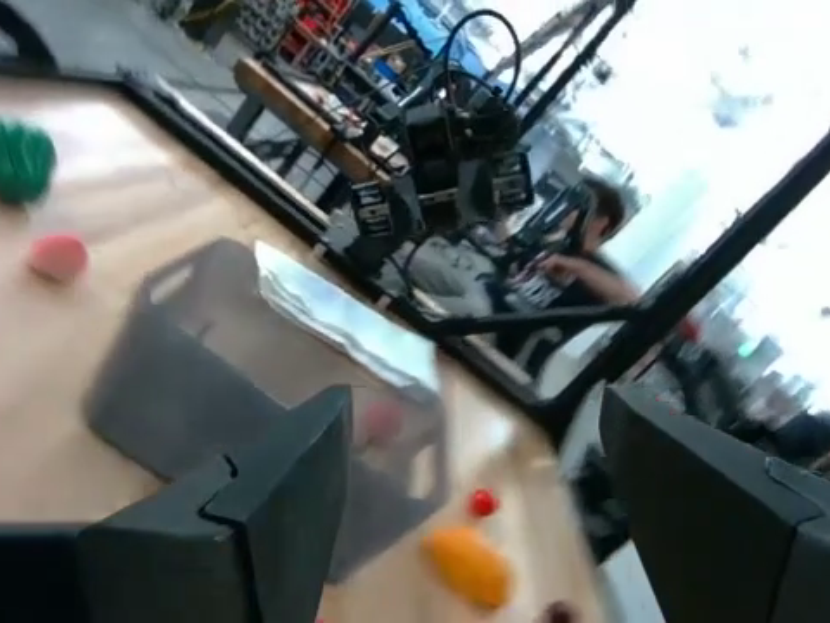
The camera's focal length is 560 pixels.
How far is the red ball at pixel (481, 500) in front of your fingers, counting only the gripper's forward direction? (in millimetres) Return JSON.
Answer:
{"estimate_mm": 314}
